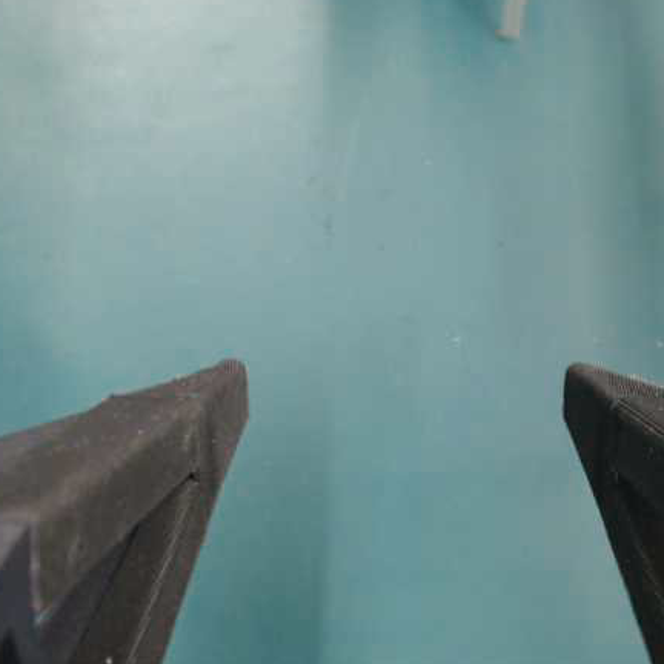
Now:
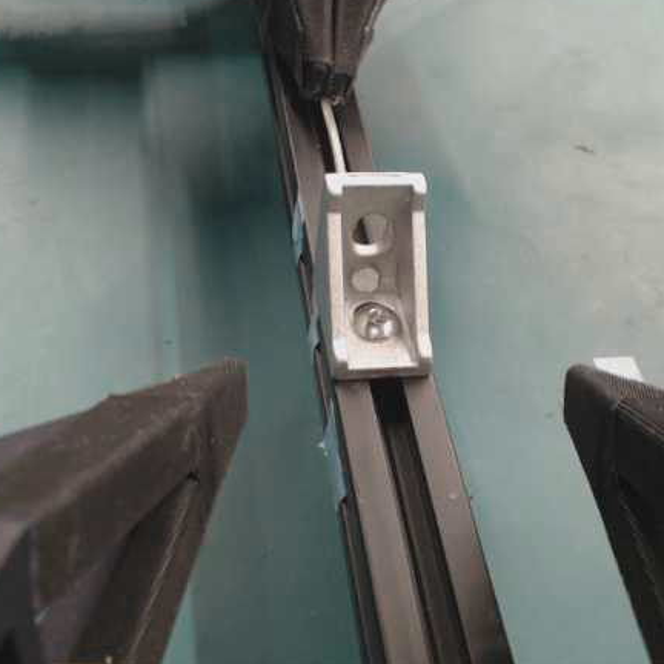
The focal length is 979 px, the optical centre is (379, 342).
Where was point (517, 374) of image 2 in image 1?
out of view
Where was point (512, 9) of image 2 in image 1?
out of view
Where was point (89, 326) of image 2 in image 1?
[629, 65]
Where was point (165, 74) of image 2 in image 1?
out of view
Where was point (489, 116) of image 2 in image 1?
out of view
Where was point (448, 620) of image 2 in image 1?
out of view
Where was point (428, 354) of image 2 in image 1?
out of view
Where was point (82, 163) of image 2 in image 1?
out of view
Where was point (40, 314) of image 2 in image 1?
[588, 49]
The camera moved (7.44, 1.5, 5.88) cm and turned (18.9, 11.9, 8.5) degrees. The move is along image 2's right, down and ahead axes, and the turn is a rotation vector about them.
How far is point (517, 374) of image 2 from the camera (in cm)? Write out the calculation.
Match in image 1: out of view, so can't triangulate
Estimated depth ≈ 23.8 cm
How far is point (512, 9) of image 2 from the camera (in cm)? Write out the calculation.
Match in image 1: out of view, so can't triangulate
Estimated depth ≈ 36.8 cm
